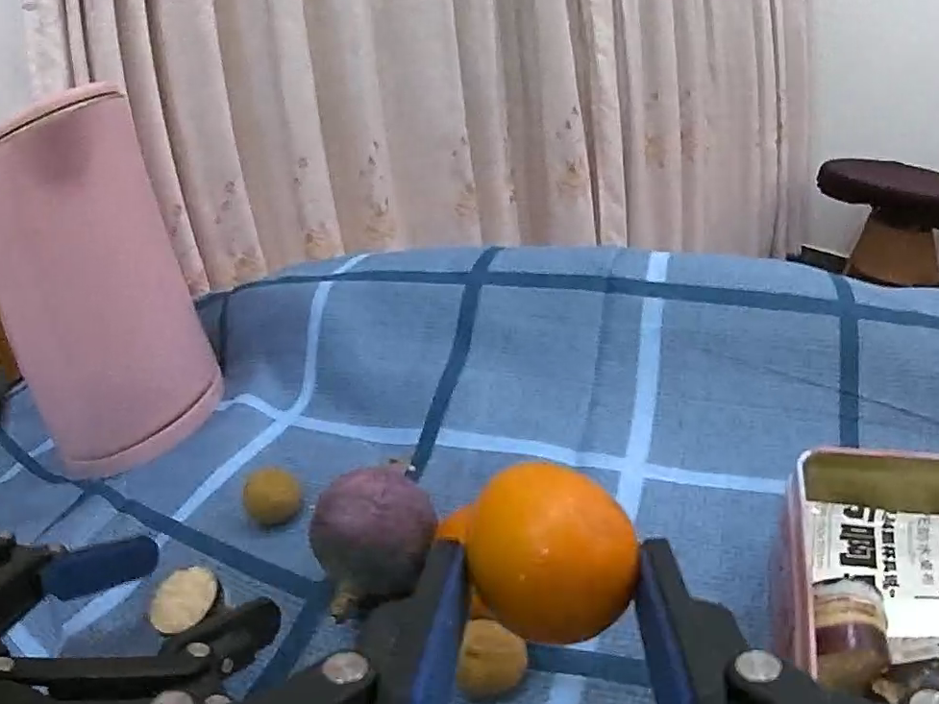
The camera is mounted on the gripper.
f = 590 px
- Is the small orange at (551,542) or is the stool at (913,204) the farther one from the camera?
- The stool
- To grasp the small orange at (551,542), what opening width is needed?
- Approximately 3.7 cm
